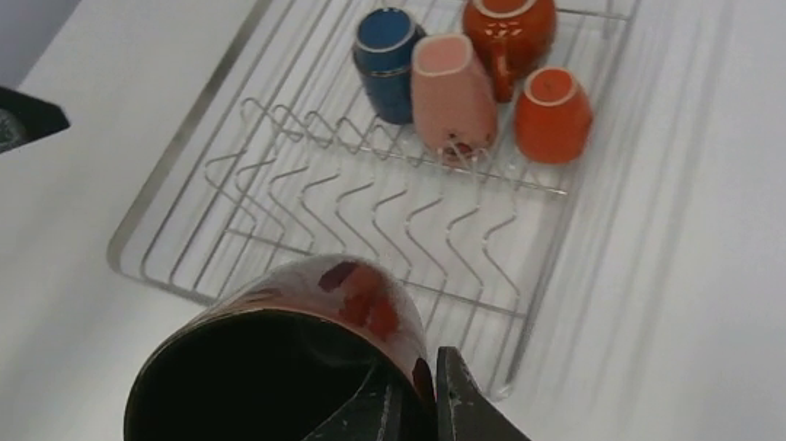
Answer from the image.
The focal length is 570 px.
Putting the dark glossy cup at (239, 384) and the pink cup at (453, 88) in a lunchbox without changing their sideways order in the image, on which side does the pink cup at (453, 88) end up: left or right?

right

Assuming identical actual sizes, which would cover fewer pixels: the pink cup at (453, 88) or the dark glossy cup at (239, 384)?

the pink cup

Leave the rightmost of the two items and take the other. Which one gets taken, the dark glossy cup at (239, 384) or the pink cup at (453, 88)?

the dark glossy cup

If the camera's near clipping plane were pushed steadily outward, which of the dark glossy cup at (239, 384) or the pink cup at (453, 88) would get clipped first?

the dark glossy cup

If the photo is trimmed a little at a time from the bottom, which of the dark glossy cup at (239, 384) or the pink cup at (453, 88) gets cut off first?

the dark glossy cup

